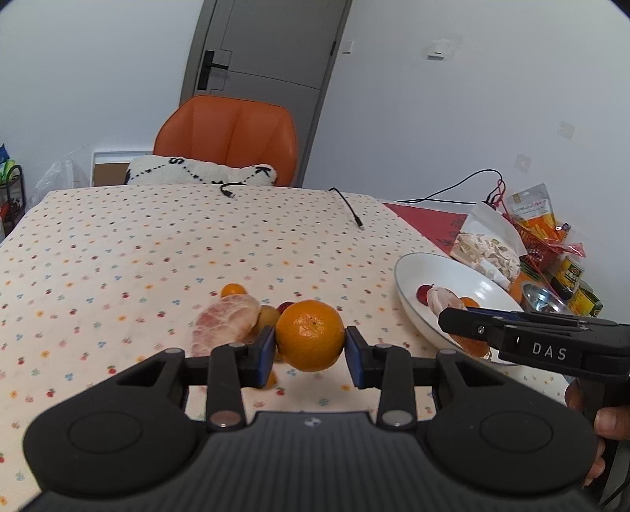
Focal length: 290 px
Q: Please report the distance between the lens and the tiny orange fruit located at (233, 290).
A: About 25.4 cm from the camera.
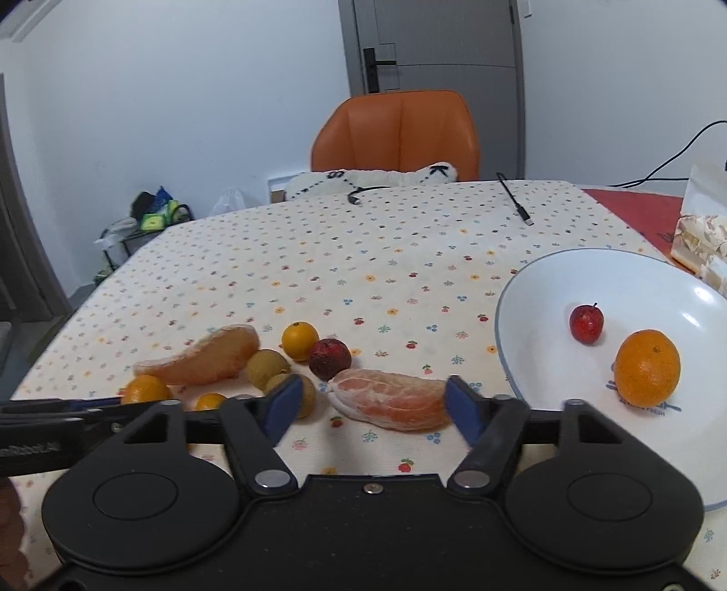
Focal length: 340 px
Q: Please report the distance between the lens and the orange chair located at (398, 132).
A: About 85.8 cm from the camera.
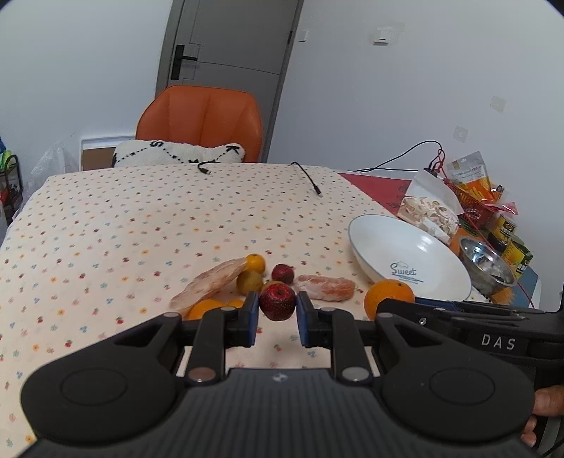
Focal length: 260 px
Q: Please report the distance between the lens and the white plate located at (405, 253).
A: About 38.9 cm from the camera.
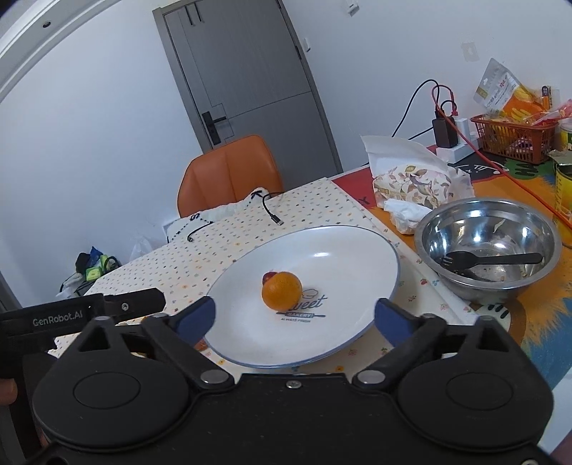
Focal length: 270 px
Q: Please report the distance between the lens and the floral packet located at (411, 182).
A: About 33.5 cm from the camera.
